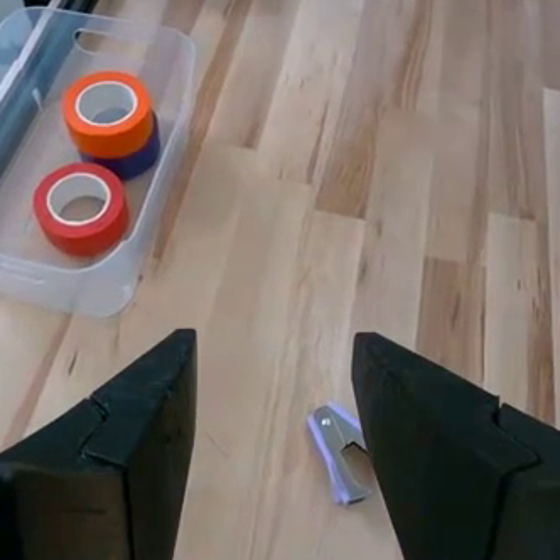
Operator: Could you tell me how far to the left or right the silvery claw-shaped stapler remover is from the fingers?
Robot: Looks like 2.0 inches right.
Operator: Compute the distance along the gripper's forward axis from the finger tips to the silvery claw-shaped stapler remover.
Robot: 6.3 inches in the pointing direction.
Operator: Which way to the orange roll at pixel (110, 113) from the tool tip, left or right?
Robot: Should be left.
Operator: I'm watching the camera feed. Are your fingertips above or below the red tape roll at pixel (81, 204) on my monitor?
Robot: In the photo, the fingertips are below the red tape roll at pixel (81, 204).
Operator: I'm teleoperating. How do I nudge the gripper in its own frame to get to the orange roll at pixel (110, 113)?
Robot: Measured from the fingertips in the end effector's frame, the orange roll at pixel (110, 113) lies 3.9 inches left, 1.1 inches up and 12.4 inches forward.
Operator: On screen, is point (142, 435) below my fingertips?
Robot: Yes.
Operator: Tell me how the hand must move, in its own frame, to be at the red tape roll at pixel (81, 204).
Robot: The gripper should go 4.7 inches left, 1.3 inches down and 11.4 inches forward.
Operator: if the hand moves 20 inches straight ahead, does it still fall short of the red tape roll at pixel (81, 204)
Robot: no
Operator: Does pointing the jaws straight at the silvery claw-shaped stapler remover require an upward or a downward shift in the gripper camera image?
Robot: Down, as the camera sees it.
